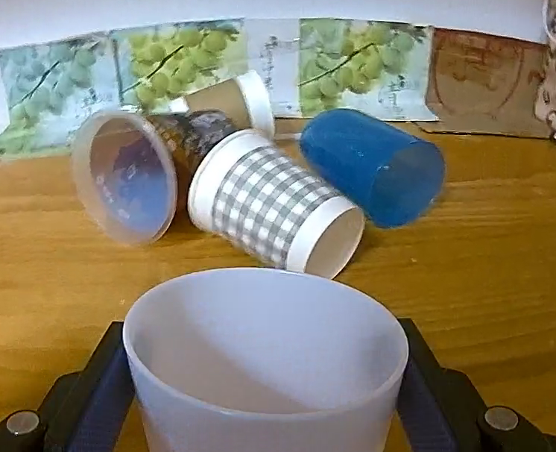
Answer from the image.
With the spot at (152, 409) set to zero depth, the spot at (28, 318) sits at 144 mm.
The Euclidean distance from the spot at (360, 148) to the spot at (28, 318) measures 236 mm.
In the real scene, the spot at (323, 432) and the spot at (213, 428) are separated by 21 mm, point to point.
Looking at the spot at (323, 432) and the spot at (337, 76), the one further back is the spot at (337, 76).
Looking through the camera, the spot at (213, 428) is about 82 mm away.
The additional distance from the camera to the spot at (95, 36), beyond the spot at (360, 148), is 157 mm.
